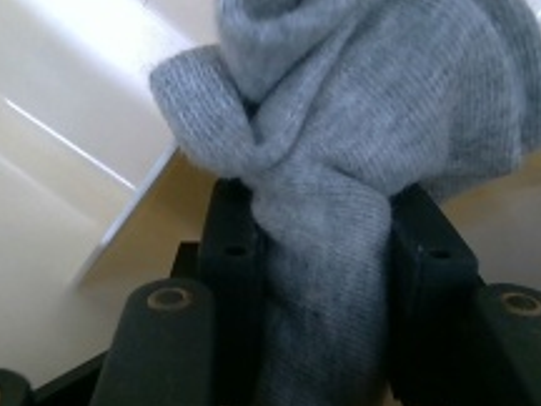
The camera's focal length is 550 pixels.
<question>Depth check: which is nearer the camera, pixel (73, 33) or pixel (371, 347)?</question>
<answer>pixel (371, 347)</answer>
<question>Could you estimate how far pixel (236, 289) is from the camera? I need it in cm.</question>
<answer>7.8cm</answer>
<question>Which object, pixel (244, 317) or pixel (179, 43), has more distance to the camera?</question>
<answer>pixel (179, 43)</answer>
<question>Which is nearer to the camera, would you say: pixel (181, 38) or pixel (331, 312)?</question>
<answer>pixel (331, 312)</answer>
